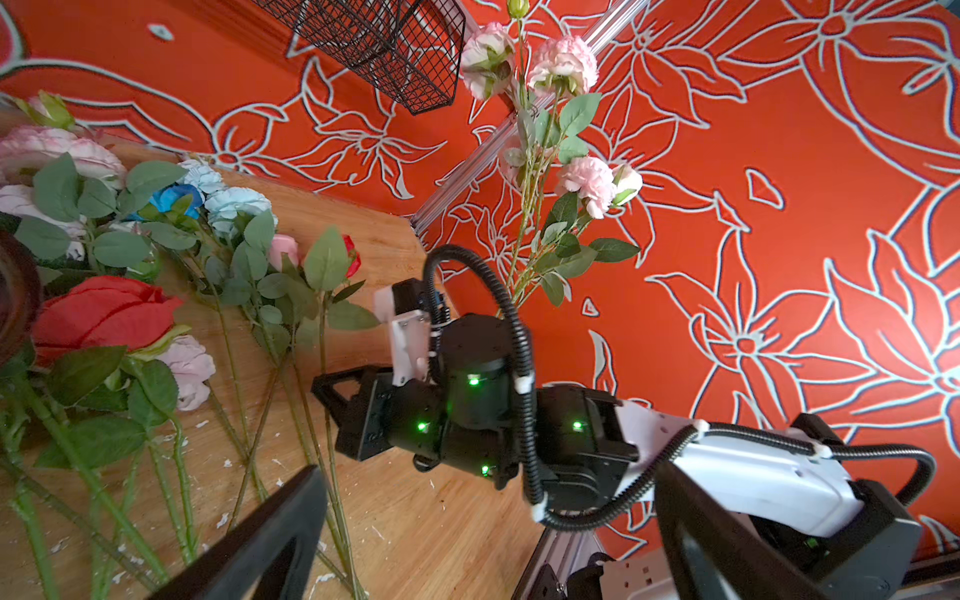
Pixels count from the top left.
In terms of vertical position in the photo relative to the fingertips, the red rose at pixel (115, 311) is further up.
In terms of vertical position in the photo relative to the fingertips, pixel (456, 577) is further down.
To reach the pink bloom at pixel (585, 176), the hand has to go right.
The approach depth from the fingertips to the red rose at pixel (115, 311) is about 6 inches.
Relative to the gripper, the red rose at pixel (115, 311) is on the left.
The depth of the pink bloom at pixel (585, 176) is 16 inches.
